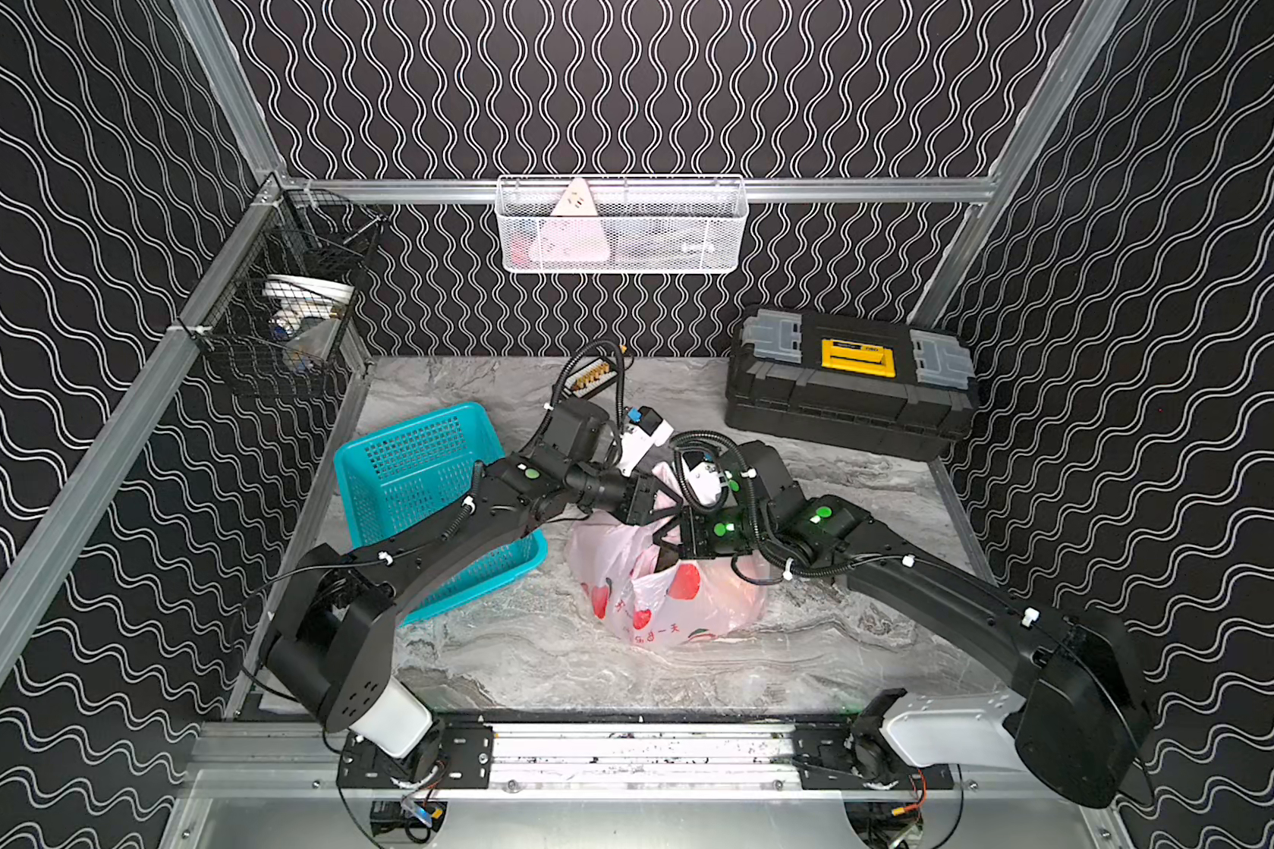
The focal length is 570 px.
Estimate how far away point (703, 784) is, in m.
0.749
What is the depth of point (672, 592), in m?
0.791
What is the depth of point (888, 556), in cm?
53.3
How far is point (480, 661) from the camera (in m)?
0.846
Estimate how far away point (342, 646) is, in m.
0.437
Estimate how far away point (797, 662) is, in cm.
84.2
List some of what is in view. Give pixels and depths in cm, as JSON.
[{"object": "aluminium base rail", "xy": [573, 759], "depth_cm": 76.9}, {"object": "pink triangular card", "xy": [556, 240], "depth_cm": 88.9}, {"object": "black yellow toolbox", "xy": [921, 381], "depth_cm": 95.5}]
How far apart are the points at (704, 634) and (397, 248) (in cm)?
86.2
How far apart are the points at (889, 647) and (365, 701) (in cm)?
74.7
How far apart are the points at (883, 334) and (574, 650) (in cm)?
77.1
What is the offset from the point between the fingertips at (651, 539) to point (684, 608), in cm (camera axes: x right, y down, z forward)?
4.6, 9.7, -0.2
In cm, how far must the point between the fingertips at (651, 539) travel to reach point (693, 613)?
11.4
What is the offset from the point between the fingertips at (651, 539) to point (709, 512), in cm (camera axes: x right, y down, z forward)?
6.3, -5.2, -9.1
